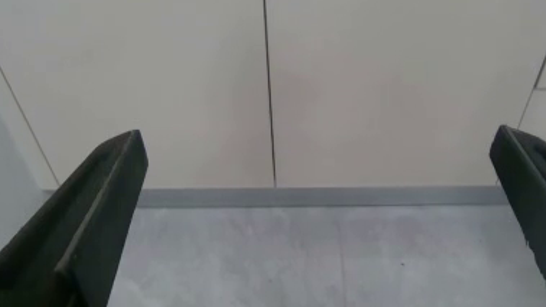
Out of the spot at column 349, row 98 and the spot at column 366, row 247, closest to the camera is the spot at column 349, row 98.
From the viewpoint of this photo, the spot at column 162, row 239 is 939 mm away.
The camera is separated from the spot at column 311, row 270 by 872 mm.
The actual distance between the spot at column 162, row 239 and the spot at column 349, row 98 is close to 473 mm.
